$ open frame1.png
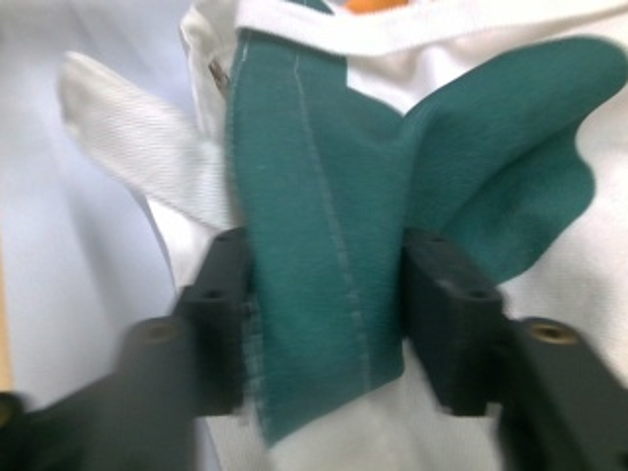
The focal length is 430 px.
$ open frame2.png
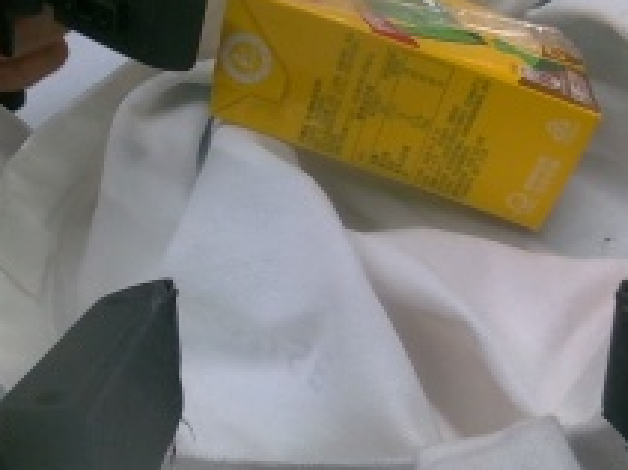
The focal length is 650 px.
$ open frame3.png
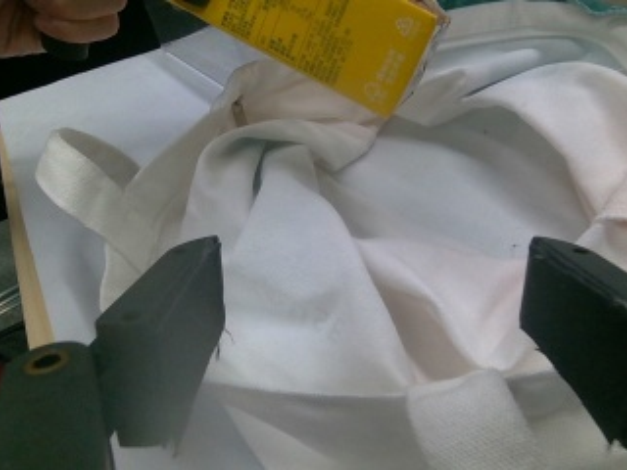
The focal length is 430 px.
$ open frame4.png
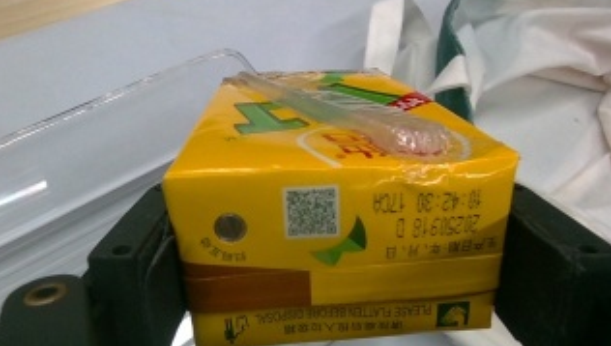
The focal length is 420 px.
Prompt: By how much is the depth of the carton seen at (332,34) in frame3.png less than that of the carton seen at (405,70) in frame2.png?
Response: 1.0 inches.

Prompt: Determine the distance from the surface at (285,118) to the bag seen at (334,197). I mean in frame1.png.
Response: 1.9 inches.

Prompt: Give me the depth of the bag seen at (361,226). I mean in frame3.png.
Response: 9.0 inches.

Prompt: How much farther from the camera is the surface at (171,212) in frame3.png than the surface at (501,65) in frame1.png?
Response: 2.8 inches.

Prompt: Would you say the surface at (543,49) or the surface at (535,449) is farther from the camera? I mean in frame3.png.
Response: The surface at (543,49).

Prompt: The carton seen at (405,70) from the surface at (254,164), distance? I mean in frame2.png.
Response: 2.0 inches.

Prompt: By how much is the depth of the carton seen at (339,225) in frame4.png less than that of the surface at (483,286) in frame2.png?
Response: 3.8 inches.

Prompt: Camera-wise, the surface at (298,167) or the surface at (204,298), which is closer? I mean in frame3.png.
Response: The surface at (204,298).

